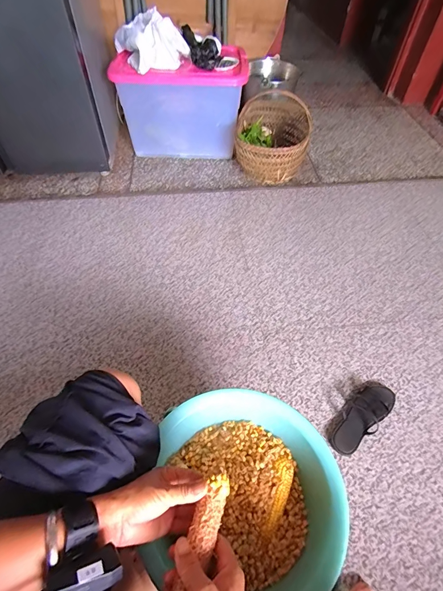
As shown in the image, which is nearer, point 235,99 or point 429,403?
point 429,403

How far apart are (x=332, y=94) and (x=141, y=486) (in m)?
2.578

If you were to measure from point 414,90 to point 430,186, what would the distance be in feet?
3.052

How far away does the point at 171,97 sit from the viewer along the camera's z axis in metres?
1.479

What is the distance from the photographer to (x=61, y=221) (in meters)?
1.349

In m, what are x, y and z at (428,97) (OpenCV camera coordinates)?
(1.289, -1.232, 2.015)

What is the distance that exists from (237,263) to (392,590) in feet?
3.178

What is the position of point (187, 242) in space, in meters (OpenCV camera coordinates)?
(-0.138, -0.211, 1.295)

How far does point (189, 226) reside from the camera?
1351mm

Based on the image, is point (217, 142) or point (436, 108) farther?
point (436, 108)

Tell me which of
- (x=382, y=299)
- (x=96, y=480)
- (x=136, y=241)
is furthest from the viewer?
(x=136, y=241)

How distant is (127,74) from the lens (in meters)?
1.363

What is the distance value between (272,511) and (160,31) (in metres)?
1.683

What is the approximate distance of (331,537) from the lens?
48.3 cm

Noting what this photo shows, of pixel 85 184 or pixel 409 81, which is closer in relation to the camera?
pixel 85 184

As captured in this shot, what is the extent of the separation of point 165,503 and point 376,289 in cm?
103.1

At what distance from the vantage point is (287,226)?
1.372 m

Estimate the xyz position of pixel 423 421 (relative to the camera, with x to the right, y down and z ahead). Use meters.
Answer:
(0.557, 0.345, 0.890)

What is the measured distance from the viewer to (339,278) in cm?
119.8

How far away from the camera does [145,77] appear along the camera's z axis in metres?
1.398

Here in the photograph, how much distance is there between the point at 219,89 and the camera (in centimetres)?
144.7

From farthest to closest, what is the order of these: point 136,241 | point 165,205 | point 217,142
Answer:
1. point 217,142
2. point 165,205
3. point 136,241

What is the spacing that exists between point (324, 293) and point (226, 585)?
0.940 m
